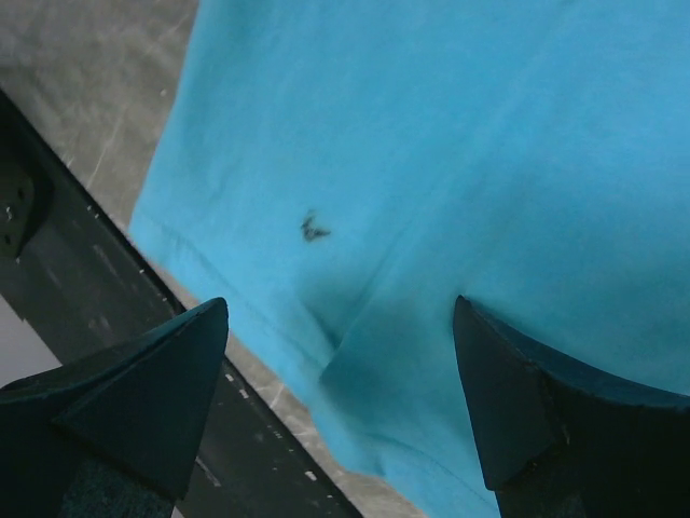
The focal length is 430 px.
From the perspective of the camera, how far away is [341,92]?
0.150 metres

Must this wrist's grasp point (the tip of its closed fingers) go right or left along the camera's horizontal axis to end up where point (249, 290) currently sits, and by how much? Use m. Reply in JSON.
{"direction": "left", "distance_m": 0.043}

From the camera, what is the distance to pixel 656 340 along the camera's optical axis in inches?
4.71

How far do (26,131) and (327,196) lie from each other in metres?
0.198

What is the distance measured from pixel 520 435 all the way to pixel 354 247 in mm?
93

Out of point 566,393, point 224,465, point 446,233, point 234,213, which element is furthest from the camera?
point 224,465

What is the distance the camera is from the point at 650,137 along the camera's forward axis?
0.113m

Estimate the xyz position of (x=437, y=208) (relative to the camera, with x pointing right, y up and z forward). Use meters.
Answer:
(0.028, 0.016, 0.143)

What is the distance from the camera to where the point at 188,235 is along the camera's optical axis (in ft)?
0.671

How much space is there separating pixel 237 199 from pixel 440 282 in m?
0.095

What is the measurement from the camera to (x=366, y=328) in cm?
16.7

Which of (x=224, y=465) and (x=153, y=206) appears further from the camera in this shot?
(x=224, y=465)

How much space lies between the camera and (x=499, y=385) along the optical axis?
0.101m

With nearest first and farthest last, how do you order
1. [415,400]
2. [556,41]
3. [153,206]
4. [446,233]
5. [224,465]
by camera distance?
[556,41] → [446,233] → [415,400] → [153,206] → [224,465]

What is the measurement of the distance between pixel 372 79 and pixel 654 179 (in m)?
0.090

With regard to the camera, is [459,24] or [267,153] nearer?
[459,24]

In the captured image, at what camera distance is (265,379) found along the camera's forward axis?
20.8 cm

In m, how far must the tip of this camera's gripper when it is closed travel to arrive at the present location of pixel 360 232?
0.031

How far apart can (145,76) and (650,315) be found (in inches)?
8.50

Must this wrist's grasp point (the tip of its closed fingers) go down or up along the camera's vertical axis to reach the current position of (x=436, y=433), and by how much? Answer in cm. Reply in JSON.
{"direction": "down", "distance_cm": 5.1}

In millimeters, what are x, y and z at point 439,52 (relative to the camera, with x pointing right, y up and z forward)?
(27, 63, 131)

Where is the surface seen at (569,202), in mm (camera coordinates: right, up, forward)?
(64, 16, 124)

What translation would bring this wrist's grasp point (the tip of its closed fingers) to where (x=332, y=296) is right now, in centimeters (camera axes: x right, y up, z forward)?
(-0.3, 0.2, 2.5)

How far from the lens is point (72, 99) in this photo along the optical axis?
0.217 meters

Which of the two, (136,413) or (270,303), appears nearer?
(136,413)

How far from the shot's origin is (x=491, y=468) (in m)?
0.107

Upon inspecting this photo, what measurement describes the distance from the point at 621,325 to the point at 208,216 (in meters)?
0.167
